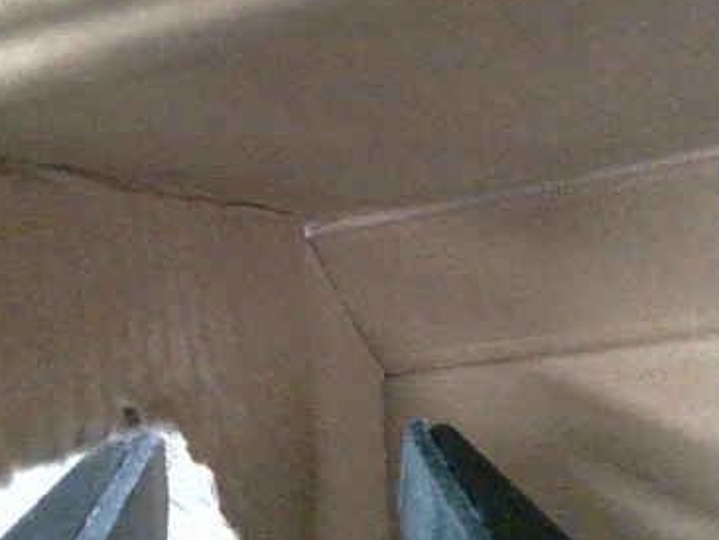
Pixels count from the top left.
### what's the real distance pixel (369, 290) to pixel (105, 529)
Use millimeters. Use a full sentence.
The distance separating pixel (369, 290) and pixel (105, 529) is roughly 75 mm.

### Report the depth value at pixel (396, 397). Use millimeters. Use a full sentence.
Relative to the camera, pixel (396, 397) sits at a depth of 165 mm.

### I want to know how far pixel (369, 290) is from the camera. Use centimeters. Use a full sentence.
The estimated depth of pixel (369, 290) from the camera is 14.1 cm.

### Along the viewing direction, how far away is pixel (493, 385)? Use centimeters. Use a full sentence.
The camera is separated from pixel (493, 385) by 16.1 cm.

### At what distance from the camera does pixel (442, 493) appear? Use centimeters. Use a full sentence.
In camera coordinates, pixel (442, 493) has a depth of 8.1 cm.

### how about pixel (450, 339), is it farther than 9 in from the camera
No

